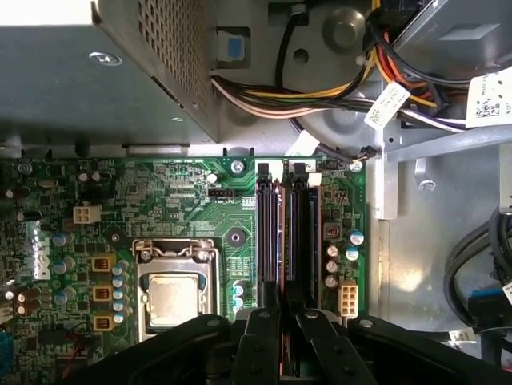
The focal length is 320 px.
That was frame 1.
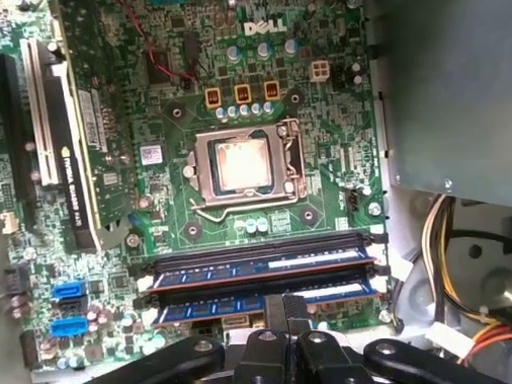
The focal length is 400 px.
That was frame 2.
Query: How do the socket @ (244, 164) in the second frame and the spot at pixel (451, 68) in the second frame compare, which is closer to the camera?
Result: The spot at pixel (451, 68) in the second frame
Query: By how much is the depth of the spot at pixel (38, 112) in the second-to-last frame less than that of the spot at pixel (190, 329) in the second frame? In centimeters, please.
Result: 13.8 cm
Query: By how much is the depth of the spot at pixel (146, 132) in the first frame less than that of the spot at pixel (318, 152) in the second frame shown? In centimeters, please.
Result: 10.2 cm
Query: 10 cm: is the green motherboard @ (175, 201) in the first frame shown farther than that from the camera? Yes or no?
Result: Yes
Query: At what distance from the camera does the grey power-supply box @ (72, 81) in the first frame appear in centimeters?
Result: 8.0 cm
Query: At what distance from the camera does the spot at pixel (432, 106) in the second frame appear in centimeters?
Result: 20.0 cm
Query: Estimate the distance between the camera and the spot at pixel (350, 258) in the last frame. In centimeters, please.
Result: 24.1 cm
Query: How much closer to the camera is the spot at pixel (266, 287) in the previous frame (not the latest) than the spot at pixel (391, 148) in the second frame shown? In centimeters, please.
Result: 10.7 cm
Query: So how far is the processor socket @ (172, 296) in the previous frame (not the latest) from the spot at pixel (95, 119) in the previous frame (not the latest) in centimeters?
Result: 11.4 cm
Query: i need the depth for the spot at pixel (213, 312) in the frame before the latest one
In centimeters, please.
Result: 19.3 cm
